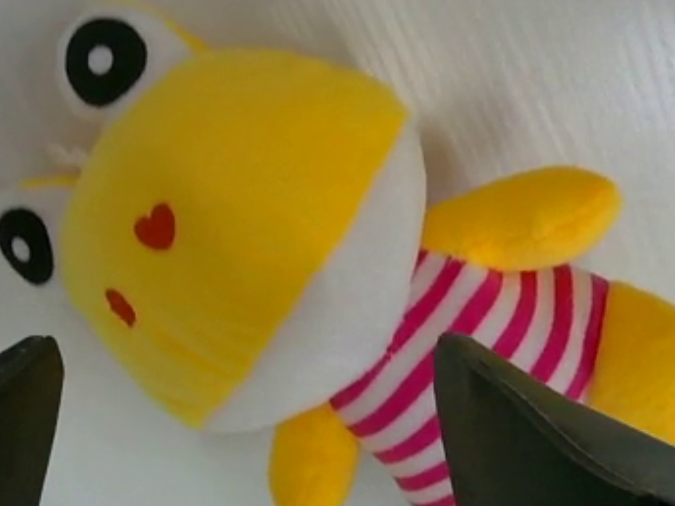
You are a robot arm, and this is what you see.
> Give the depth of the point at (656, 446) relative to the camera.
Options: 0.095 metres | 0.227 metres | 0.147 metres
0.095 metres
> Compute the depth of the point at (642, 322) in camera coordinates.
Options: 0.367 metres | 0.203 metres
0.203 metres
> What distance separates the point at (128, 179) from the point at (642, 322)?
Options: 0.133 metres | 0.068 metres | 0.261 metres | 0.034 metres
0.133 metres
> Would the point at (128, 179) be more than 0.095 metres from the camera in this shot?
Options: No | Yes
Yes
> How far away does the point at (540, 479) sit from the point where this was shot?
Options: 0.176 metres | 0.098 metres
0.098 metres
